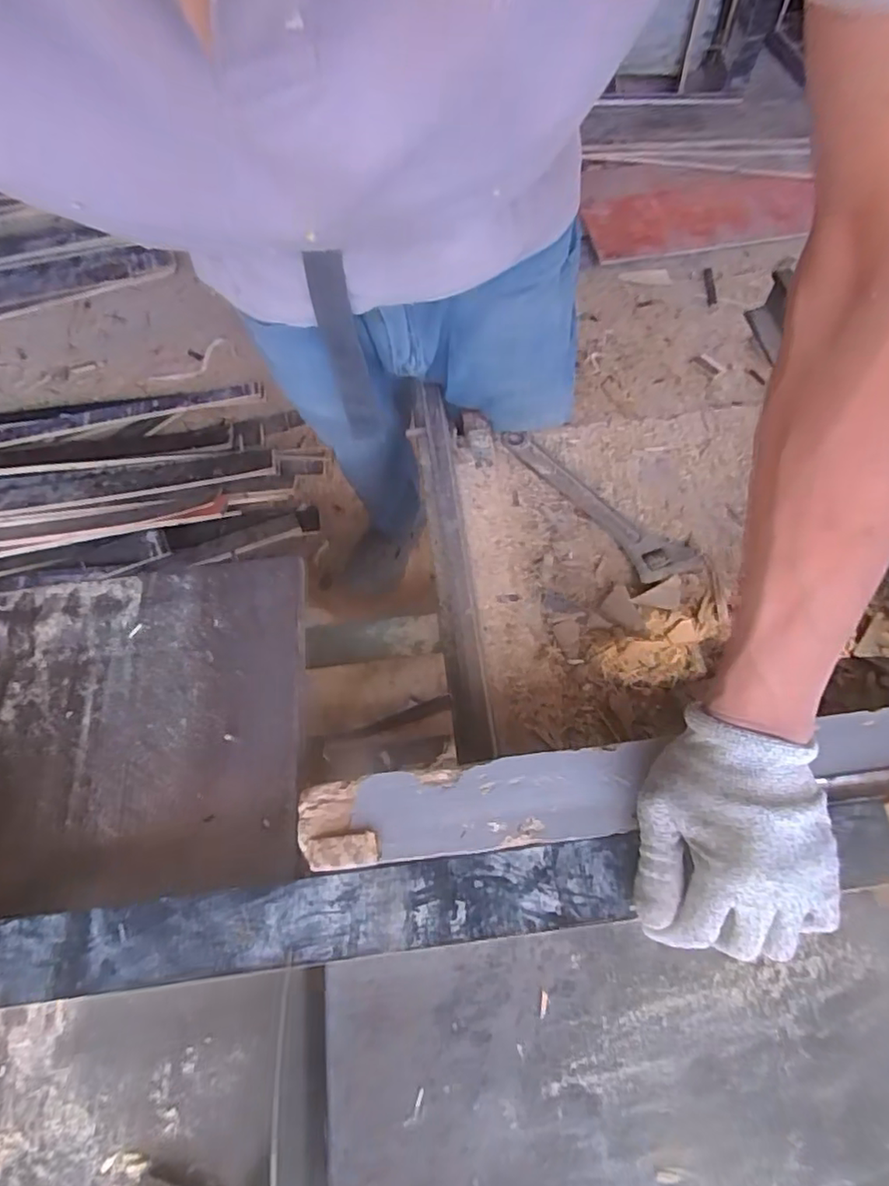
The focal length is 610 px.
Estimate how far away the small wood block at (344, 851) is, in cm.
37.6
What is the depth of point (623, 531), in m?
0.659
